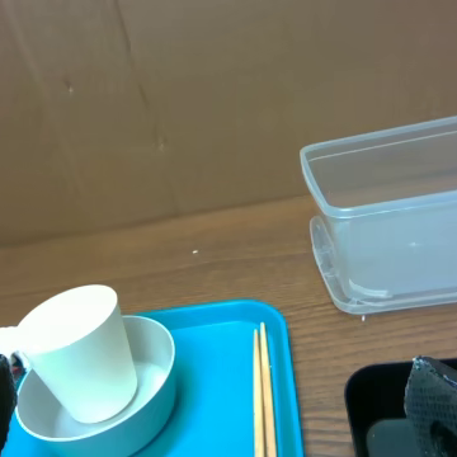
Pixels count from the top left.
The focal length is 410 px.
Input: To get to the small white bowl at x=114, y=437, does the round white cup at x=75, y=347 need to travel up or down in the frame?
(A) up
(B) down
Output: B
Input: Is the claw currently positioned left of the round white cup?
(A) No
(B) Yes
Output: A
Input: Is the claw currently positioned left of the small white bowl at x=114, y=437?
(A) Yes
(B) No
Output: B
Input: Moving the gripper 66 millimeters ahead, are its fingertips carried past the round white cup?
(A) No
(B) Yes
Output: A
